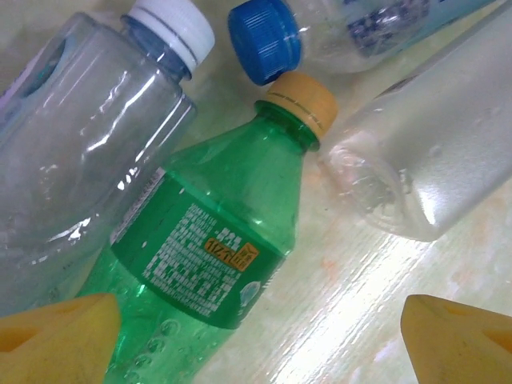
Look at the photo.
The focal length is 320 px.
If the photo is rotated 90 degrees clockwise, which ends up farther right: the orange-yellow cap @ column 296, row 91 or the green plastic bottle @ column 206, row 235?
The orange-yellow cap.
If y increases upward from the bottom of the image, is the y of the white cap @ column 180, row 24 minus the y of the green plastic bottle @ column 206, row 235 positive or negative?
Positive.
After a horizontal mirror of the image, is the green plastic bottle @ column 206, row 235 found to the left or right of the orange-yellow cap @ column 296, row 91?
Right.
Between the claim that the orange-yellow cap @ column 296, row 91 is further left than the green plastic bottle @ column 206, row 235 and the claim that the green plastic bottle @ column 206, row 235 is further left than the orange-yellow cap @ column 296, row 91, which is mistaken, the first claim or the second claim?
The first claim.
